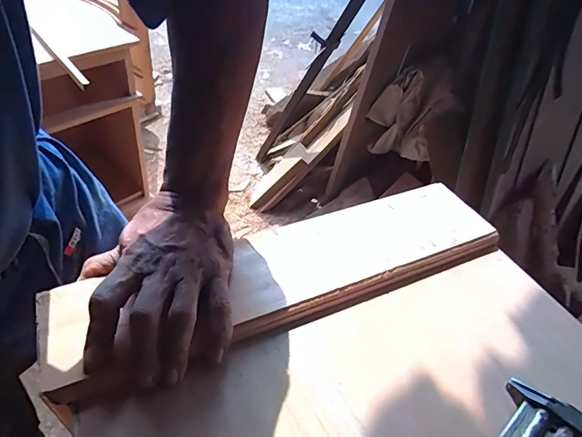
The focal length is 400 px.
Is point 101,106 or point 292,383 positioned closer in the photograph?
point 292,383

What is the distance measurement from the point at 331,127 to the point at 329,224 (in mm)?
1300

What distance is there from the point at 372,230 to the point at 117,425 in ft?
0.881

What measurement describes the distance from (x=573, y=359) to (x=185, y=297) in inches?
12.39

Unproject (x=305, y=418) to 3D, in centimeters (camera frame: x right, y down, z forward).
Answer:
(1.0, 13.6, 27.0)

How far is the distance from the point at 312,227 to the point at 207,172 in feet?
0.372

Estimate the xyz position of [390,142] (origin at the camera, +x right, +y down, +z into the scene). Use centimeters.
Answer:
(37.6, -28.7, 150.0)

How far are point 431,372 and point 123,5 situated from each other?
1.929 metres

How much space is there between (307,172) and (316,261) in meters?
1.452

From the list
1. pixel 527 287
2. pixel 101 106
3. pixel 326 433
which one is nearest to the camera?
pixel 326 433

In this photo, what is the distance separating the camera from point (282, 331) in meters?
0.318

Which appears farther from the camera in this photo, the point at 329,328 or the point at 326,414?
the point at 329,328

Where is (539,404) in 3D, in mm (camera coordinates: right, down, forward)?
(163, 123, 261)

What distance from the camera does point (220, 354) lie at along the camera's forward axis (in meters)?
0.286

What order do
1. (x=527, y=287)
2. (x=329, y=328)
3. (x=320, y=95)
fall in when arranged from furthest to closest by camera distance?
(x=320, y=95) → (x=527, y=287) → (x=329, y=328)

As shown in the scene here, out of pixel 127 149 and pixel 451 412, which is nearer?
pixel 451 412

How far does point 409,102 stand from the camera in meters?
1.355

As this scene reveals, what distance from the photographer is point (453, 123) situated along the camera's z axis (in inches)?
53.76

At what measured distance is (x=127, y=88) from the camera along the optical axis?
1.257 metres

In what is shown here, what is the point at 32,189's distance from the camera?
1.079 feet

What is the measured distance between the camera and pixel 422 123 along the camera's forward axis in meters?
1.412

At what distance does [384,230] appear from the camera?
39.9 cm

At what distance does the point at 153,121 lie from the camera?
2171mm
